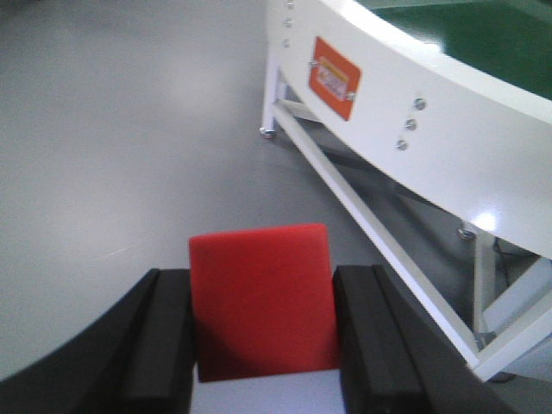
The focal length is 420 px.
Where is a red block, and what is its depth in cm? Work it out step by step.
Position in the image: (263, 291)
Opposite edges: (255, 230), (270, 375)
Apparent size = sqrt((270 - 255)^2 + (375 - 230)^2) = 146 px
Actual size ≈ 4.0 cm
Distance = focal length * actual size / apparent size = 420 * 4.0 / 146 = 11.5 cm
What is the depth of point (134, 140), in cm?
161.0
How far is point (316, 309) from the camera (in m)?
0.114
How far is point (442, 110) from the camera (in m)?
0.671
